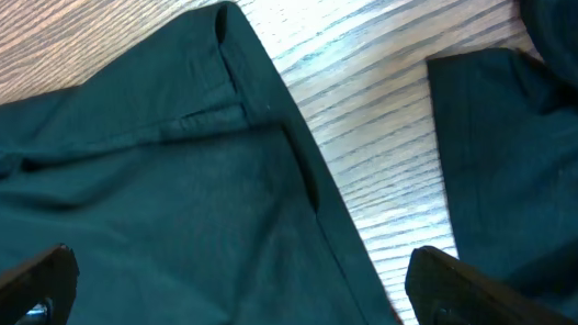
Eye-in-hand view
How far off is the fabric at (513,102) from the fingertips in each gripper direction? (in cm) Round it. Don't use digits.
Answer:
fourteen centimetres right, one centimetre up and eleven centimetres forward
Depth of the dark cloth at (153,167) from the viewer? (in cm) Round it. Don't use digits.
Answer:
twenty-six centimetres
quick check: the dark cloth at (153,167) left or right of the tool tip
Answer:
left
